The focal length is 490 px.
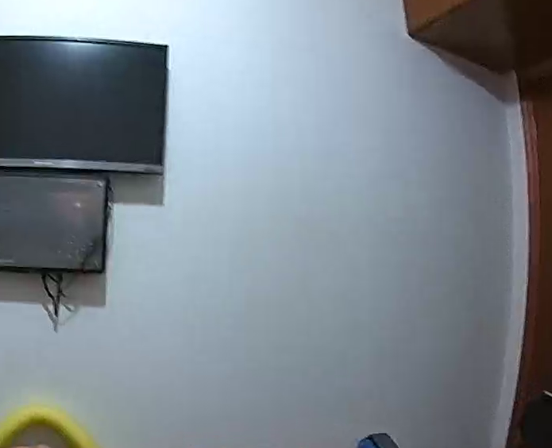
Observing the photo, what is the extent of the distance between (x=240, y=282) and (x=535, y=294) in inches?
57.17

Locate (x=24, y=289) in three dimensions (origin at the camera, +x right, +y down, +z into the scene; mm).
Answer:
(-768, 189, 1347)

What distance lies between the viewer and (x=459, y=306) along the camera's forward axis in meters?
2.068

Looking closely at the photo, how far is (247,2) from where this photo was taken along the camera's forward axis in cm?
176.0

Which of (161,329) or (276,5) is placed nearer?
(161,329)

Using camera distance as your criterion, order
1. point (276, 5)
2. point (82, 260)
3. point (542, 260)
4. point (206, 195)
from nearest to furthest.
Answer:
point (82, 260) < point (206, 195) < point (276, 5) < point (542, 260)

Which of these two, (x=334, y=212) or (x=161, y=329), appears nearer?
(x=161, y=329)

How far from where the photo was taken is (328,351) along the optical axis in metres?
1.767

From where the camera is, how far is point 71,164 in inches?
53.75

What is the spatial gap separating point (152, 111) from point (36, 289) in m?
0.672

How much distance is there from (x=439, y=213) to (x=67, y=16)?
1.644 meters

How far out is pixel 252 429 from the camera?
162.3 cm

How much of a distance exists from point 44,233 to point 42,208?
7.4 centimetres

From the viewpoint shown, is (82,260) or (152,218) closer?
(82,260)

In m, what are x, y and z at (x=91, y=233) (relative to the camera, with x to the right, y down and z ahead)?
(-0.542, 0.022, 1.375)

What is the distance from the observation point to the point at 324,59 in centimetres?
186.9

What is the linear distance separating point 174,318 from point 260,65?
96.4 cm

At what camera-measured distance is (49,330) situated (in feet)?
4.486

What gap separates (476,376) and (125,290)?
5.409ft

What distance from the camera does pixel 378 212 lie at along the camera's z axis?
1.904 metres

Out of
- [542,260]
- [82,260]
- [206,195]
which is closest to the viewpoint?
[82,260]

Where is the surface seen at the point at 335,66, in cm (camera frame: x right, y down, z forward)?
(25.9, -62.9, 188.6)

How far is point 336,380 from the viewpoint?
1.776m
